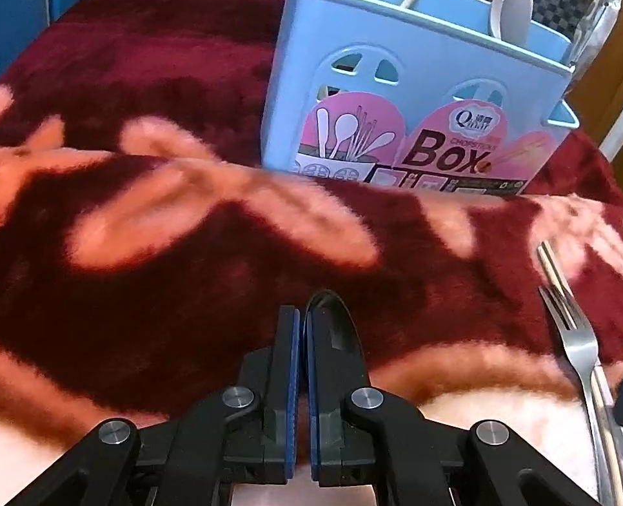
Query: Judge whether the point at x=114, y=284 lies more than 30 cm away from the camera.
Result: nope
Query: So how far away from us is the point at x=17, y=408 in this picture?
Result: 10.2 cm
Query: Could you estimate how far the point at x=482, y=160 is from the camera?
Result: 21.2 cm
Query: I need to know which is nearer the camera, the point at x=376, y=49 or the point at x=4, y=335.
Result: the point at x=4, y=335
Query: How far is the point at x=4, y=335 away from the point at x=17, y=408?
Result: 3.0 cm
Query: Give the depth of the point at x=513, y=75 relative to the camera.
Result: 16.0 cm
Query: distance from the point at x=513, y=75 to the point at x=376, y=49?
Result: 7.1 cm
